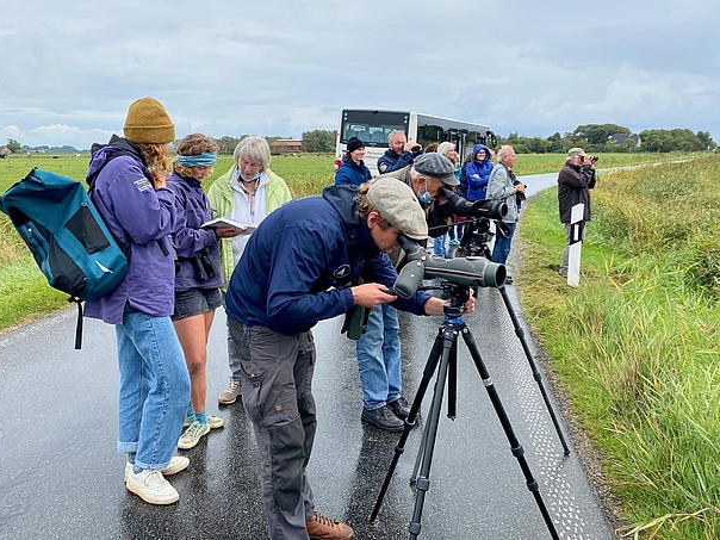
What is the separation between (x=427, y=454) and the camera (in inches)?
95.8

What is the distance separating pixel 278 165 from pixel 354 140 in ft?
131

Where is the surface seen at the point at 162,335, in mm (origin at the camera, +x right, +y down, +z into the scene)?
(-991, 329, 2930)

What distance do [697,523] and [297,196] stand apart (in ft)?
59.8

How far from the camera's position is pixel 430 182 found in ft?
12.3

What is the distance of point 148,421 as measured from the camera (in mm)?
3053

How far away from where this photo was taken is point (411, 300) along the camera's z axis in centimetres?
280

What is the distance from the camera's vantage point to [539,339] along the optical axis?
575 cm

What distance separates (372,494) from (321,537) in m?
0.50

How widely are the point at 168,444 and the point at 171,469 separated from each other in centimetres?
30

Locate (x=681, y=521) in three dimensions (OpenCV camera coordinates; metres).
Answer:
(1.46, 1.15, 2.60)

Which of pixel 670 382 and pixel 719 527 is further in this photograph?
pixel 670 382

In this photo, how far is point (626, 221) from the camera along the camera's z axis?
1091 cm

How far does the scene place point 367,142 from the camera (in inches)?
722

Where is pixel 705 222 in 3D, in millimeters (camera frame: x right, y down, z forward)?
(5605, -775, 9265)

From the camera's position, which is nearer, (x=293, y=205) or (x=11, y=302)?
(x=293, y=205)

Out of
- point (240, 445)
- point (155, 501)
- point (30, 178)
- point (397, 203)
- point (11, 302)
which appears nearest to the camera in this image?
point (397, 203)

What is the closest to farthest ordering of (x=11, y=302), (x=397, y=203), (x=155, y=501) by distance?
(x=397, y=203) → (x=155, y=501) → (x=11, y=302)

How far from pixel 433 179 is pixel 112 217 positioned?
1.94 metres

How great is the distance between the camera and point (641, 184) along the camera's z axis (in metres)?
20.6

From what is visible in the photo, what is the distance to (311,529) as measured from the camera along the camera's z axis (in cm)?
274

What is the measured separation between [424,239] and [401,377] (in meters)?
2.50

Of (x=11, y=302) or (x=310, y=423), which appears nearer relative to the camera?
(x=310, y=423)
